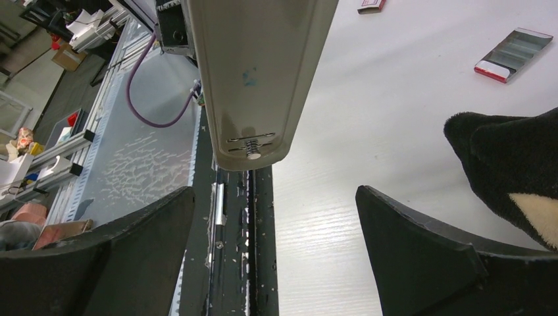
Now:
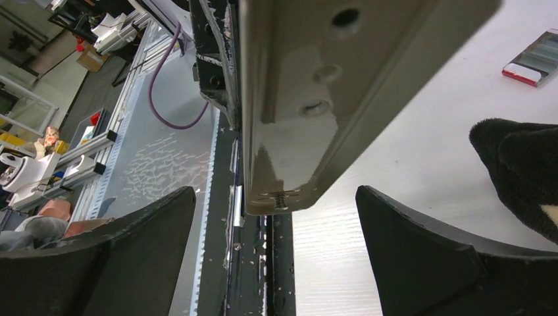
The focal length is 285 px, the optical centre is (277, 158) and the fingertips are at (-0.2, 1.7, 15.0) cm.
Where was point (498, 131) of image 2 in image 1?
[470, 124]
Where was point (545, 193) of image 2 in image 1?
[513, 182]
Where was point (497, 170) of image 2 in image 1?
[469, 161]
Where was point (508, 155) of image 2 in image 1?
[479, 147]
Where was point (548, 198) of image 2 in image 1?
[515, 186]
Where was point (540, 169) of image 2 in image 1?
[507, 159]
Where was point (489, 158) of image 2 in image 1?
[461, 150]
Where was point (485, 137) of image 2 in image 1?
[458, 130]
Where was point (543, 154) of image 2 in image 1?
[509, 144]
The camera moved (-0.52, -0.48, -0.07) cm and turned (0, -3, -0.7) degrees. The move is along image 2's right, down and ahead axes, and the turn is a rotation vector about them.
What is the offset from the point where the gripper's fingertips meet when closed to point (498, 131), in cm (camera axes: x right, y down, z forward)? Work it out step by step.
Match in image 1: (470, 124)
Lens distortion: small
Corrected for the turn = (470, 124) rotated by (0, 3, 0.7) degrees = (493, 125)
Shift in y = 125 − 131 = -6 px, too small to triangulate
Estimated depth ≈ 22.8 cm
Right of the camera ≈ 17.9 cm
Down from the camera ≈ -2.2 cm
Offset = (right, down, depth) − fingertips = (17.9, -2.2, 22.8) − (-0.2, 1.7, 15.0) = (18.1, -3.9, 7.8) cm
If I closed now, would that point be between the fingertips? no
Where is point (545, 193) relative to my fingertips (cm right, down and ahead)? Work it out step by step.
Match in image 1: (513, 182)
Lens distortion: small
Corrected for the turn = (513, 182) rotated by (0, 3, 0.7) degrees = (539, 186)
Shift in y = 186 − 193 = -7 px, too small to triangulate
Estimated depth ≈ 18.8 cm
Right of the camera ≈ 17.9 cm
Down from the camera ≈ 2.3 cm
Offset = (right, down, depth) − fingertips = (17.9, 2.3, 18.8) − (-0.2, 1.7, 15.0) = (18.1, 0.6, 3.8) cm
If I closed now, would that point be between the fingertips? no
